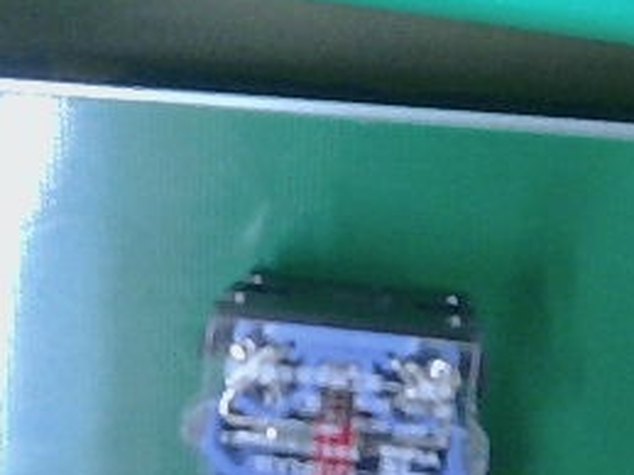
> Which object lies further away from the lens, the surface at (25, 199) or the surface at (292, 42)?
Of the surface at (25, 199) and the surface at (292, 42), the camera is farther from the surface at (292, 42).
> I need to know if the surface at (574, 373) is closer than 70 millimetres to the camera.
No
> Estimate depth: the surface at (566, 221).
The distance from the camera to the surface at (566, 221) is 157 millimetres.
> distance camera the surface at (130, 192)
From the viewpoint of this photo, the surface at (130, 192) is 163 millimetres away.
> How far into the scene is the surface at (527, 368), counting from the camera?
From the lens, the surface at (527, 368) is about 161 millimetres away.
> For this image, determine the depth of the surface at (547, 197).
The distance from the camera to the surface at (547, 197) is 157 millimetres.
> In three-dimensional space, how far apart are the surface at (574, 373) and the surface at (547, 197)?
The segment joining the surface at (574, 373) and the surface at (547, 197) has a length of 25 millimetres.
